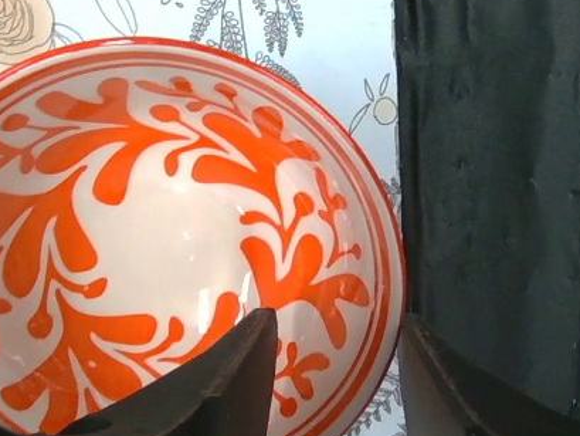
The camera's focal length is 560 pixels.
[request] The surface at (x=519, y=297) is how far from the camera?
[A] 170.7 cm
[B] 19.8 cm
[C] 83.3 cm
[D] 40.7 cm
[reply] B
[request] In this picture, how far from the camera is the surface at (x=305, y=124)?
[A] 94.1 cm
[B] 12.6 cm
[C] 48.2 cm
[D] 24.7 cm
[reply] B
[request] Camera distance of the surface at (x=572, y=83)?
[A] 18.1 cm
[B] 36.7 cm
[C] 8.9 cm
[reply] A
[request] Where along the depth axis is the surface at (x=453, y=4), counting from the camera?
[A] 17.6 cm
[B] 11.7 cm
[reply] A
